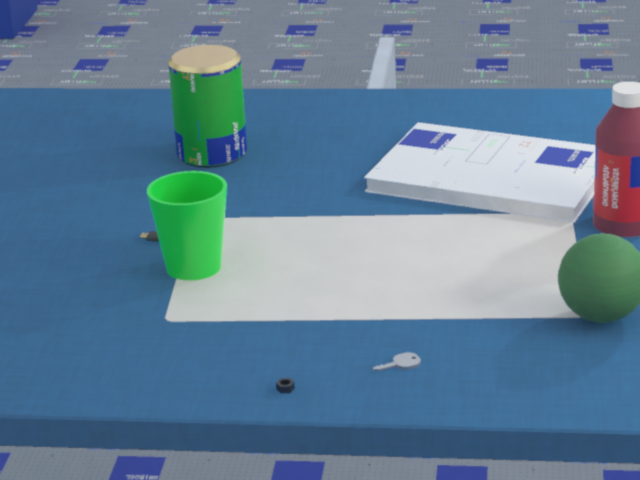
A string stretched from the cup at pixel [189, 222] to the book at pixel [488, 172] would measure 0.34 metres.
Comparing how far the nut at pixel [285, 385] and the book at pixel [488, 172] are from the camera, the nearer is the nut.
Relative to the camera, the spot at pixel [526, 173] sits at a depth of 1.64 metres.
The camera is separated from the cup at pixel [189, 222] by 1.47 metres.
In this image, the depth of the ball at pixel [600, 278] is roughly 1.36 metres.
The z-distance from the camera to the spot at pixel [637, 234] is 1.54 metres.
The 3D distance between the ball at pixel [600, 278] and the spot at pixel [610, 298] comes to 0.02 metres.
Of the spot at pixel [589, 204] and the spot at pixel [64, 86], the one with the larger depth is the spot at pixel [64, 86].
